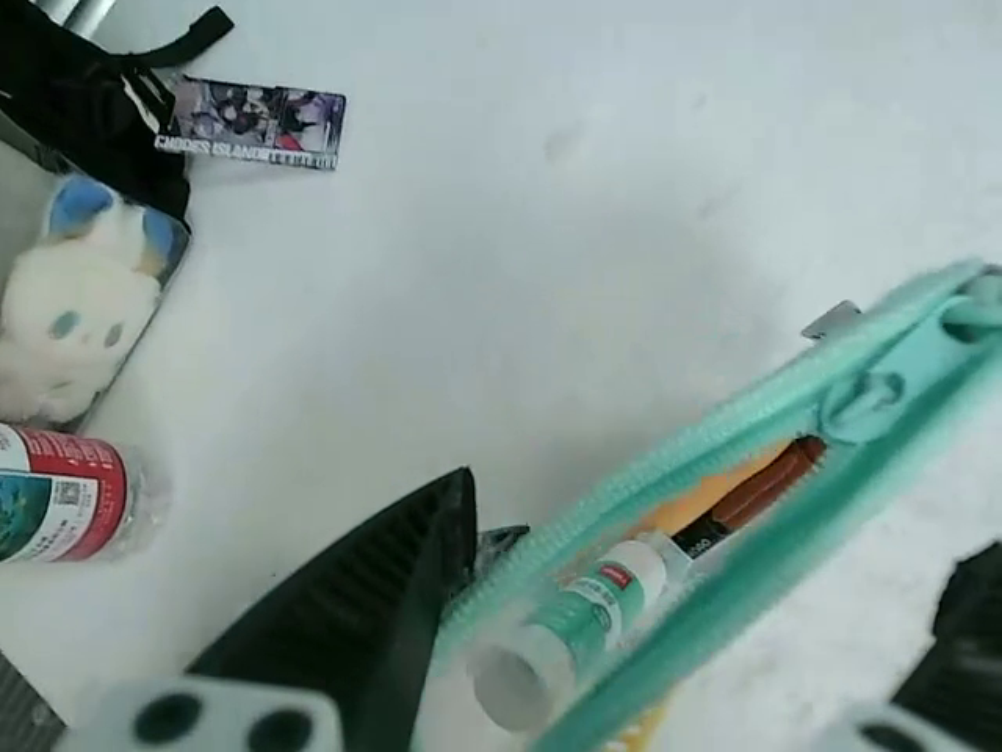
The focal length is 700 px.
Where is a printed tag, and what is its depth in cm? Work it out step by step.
Position in the image: (259, 124)
Opposite edges: (174, 112), (342, 133)
Apparent span = √((342 - 174)² + (133 - 112)²) = 169 px
True span ≈ 9.2 cm
Depth = focal length · true span / apparent span = 700 · 9.2 / 169 = 38.1 cm
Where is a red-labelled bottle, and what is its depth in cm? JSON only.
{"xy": [63, 494], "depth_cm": 31.7}
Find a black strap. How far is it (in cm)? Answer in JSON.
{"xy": [188, 41], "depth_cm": 44.4}
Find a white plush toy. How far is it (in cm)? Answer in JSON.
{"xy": [79, 300], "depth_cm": 35.9}
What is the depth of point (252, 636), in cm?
8.9
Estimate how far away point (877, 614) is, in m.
0.272
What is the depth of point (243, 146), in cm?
39.2
